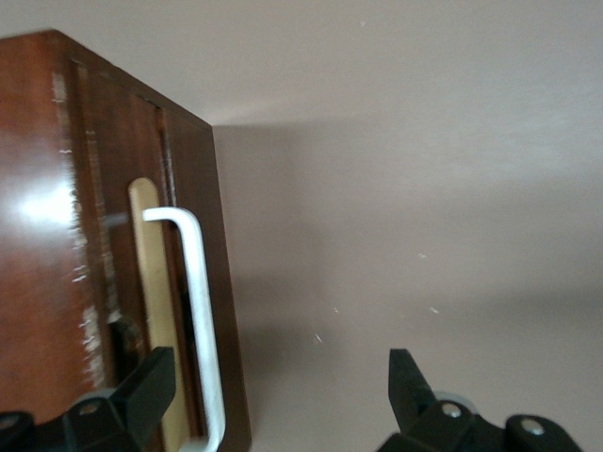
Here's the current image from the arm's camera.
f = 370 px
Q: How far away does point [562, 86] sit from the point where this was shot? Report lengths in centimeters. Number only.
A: 34
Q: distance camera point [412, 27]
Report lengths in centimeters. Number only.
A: 35
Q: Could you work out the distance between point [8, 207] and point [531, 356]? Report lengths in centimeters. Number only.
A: 43
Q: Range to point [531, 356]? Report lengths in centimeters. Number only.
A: 35
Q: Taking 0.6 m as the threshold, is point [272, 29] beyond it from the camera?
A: no
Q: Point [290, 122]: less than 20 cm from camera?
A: no
